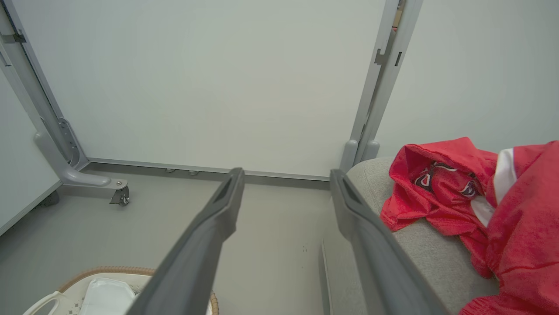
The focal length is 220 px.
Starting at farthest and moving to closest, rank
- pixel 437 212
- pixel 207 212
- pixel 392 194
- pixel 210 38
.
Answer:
pixel 210 38 > pixel 392 194 > pixel 437 212 > pixel 207 212

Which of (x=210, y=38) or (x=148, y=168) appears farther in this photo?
(x=148, y=168)

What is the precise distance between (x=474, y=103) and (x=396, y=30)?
1.063 ft

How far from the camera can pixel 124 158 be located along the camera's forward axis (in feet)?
2.551

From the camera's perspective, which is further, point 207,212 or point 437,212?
point 437,212

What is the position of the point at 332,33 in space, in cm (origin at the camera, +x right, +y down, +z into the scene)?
(13.6, -30.8, 53.3)

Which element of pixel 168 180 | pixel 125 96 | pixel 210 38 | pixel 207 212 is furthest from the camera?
pixel 168 180

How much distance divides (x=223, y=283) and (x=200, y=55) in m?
0.592

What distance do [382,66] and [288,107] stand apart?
277 mm

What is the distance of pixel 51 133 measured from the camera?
0.672 meters

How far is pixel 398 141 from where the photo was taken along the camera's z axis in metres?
0.685

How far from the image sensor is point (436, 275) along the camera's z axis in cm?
22.8

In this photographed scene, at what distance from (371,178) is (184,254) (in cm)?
37.3

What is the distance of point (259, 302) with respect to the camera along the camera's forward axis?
0.497m

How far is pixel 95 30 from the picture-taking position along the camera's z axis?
0.547 m

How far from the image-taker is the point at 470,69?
1.825 feet

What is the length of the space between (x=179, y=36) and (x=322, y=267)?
0.717 meters

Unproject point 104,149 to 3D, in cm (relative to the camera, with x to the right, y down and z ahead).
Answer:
(-62.8, -2.5, 76.0)

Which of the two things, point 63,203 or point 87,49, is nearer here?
point 87,49

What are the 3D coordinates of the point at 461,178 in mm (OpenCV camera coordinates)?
(214, 26, 246)

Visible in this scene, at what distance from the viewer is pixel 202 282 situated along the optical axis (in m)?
0.064

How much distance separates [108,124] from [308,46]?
68.5 centimetres

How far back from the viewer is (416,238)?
26.7cm
